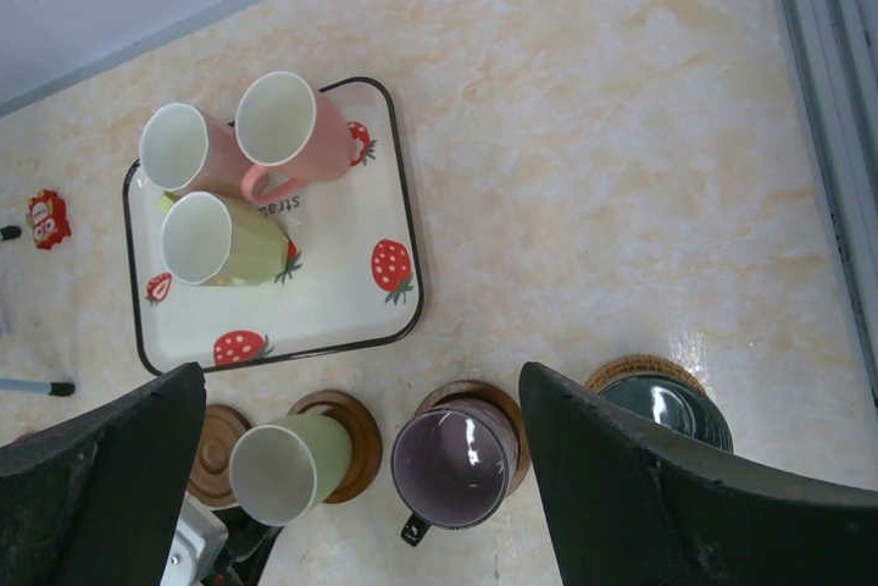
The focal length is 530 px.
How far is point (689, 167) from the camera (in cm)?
42.4
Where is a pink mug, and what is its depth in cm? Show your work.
Location: (294, 137)
Opposite edges: (241, 148), (339, 112)
Size in the image = sqrt((339 - 241)^2 + (148 - 112)^2) = 104 px
Physical size ≈ 9.3 cm
Depth = focal length * physical size / size in the image = 530 * 9.3 / 104 = 47.4 cm
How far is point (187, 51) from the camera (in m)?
0.633
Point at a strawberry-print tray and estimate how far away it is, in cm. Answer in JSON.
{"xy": [342, 304], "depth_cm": 53.3}
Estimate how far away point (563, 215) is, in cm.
45.9
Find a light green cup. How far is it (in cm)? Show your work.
Location: (290, 454)
Opposite edges: (235, 495), (347, 432)
Size in the image = sqrt((347 - 235)^2 + (495 - 432)^2) = 129 px
Physical size ≈ 11.1 cm
Depth = focal length * physical size / size in the image = 530 * 11.1 / 129 = 45.6 cm
